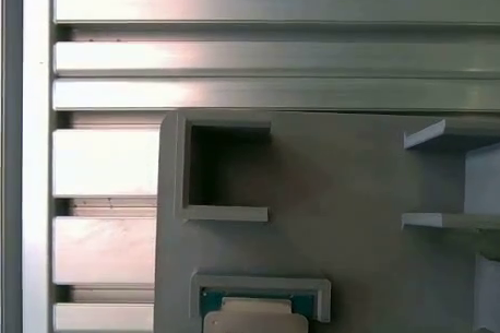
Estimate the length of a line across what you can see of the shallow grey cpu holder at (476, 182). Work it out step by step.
Real size: about 3.8 cm
Edge pixels: (467, 227), (470, 121)
Apparent size = sqrt((470 - 467)^2 + (227 - 121)^2) = 106 px
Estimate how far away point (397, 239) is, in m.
0.19
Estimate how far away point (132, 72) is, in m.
0.20
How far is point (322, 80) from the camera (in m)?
0.20
